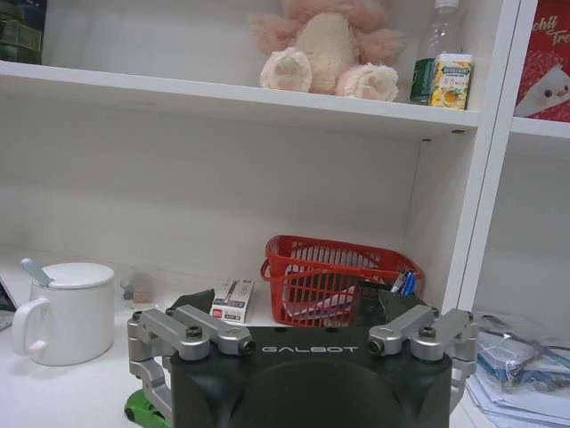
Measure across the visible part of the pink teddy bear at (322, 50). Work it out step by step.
Real size ≈ 22.2 cm
Edge pixels: (261, 50), (402, 50)
Size in pixels = 402 − 261 = 141 px
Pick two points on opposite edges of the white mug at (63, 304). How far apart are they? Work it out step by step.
Real size ≈ 11.6 cm
Edge pixels: (63, 264), (63, 365)
Size in pixels = 365 − 264 = 101 px
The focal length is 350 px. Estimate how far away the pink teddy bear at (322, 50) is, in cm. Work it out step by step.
Distance = focal length × real size ÷ size in pixels = 350 × 22.2 ÷ 141 = 55.1 cm
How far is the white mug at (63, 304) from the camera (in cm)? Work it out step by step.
Distance = focal length × real size ÷ size in pixels = 350 × 11.6 ÷ 101 = 40.2 cm
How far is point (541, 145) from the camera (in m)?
0.49
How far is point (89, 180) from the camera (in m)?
0.72
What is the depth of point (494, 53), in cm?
40.7
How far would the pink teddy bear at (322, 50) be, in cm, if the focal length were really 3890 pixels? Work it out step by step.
Distance = focal length × real size ÷ size in pixels = 3890 × 22.2 ÷ 141 = 612.5 cm
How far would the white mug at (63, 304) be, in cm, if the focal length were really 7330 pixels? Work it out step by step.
Distance = focal length × real size ÷ size in pixels = 7330 × 11.6 ÷ 101 = 841.9 cm
